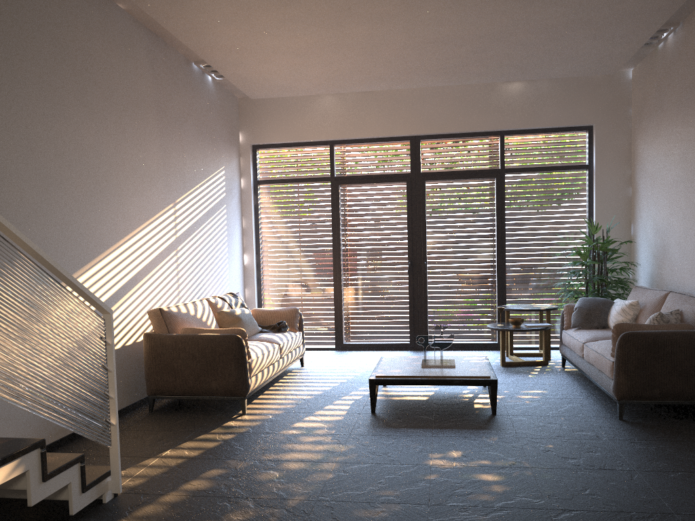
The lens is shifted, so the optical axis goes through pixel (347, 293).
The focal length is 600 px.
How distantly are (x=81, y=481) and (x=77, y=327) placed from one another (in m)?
0.80

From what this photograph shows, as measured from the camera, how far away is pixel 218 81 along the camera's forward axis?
751cm

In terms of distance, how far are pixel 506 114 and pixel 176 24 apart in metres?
4.33

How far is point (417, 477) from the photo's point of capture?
3.54 metres

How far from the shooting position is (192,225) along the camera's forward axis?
22.0ft

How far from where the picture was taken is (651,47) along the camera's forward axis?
660 centimetres

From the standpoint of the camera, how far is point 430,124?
7.95 metres

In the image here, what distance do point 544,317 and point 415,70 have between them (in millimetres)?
3618

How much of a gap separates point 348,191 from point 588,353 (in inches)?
162

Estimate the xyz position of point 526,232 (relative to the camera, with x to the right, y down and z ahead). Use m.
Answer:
(2.39, -0.82, 8.02)

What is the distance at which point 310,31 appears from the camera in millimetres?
5613

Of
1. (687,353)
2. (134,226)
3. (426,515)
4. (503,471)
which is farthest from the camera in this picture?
(134,226)

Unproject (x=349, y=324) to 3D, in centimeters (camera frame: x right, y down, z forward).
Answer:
(2, 44, 847)

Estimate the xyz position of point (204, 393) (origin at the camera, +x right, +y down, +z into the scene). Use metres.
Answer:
(-1.21, 0.85, 5.11)

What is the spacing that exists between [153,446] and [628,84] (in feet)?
22.9

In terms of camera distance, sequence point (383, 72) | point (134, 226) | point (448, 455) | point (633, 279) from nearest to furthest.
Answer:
1. point (448, 455)
2. point (134, 226)
3. point (383, 72)
4. point (633, 279)

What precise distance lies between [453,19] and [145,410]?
4453mm

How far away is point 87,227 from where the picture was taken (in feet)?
15.4

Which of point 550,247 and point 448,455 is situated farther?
point 550,247

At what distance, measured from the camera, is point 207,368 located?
5.06m

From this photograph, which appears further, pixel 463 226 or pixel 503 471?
pixel 463 226

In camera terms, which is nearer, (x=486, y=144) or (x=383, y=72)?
(x=383, y=72)

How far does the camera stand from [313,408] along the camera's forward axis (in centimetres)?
525
